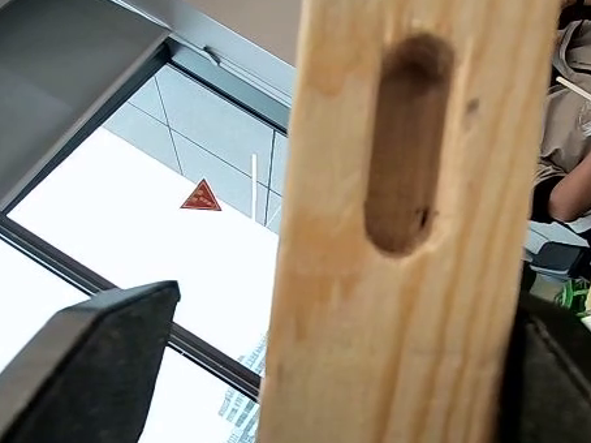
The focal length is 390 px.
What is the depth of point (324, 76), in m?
0.066
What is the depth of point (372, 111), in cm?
6.7
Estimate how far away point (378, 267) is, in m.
0.067
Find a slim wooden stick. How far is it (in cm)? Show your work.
Pixel: (430, 24)
Edges: (282, 229), (521, 255)
Size in the image = √((521 − 282)² + (255 − 229)²) = 240 px
Real size ≈ 4.3 cm
Distance from the camera = focal length × real size ÷ size in the image = 390 × 4.3 ÷ 240 = 7.0 cm
